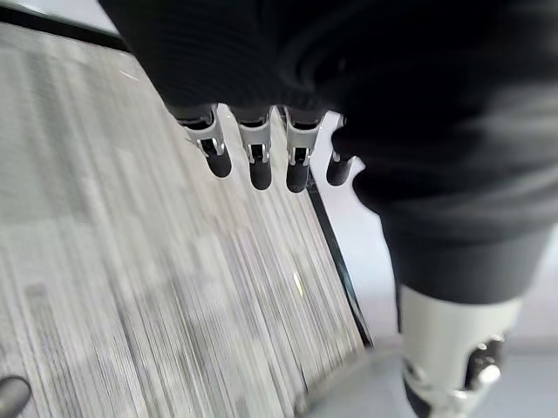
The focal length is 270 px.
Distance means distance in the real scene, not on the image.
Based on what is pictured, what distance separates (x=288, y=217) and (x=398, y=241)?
94.0 cm

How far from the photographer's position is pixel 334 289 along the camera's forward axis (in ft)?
3.427

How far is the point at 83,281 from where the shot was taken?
541 mm

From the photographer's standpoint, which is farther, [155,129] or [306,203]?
[306,203]

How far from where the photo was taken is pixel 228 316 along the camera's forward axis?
0.741m

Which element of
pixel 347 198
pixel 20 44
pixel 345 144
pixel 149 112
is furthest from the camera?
pixel 347 198

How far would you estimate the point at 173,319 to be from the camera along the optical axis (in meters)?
0.641

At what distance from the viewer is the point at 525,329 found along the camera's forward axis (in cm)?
72.6

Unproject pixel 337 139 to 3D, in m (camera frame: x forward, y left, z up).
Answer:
(0.065, -0.012, 0.020)

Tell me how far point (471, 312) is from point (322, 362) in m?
0.948

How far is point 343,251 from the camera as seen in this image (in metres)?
1.047

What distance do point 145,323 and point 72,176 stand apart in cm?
34.7

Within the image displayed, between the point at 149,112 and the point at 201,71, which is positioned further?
the point at 149,112

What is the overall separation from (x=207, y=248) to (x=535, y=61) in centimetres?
76.0

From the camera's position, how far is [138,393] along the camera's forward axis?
557mm

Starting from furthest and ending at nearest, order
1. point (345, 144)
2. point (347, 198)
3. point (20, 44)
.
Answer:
point (347, 198)
point (20, 44)
point (345, 144)

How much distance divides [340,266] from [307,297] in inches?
7.74

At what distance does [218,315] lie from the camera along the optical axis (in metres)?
0.720

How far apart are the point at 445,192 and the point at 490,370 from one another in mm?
50

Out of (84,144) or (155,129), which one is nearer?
(84,144)

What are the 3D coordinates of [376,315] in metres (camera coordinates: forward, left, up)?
(0.991, -0.330, -0.331)

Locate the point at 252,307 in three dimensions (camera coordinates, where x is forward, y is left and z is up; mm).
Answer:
(798, 96, -244)

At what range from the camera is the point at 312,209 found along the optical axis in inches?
43.37
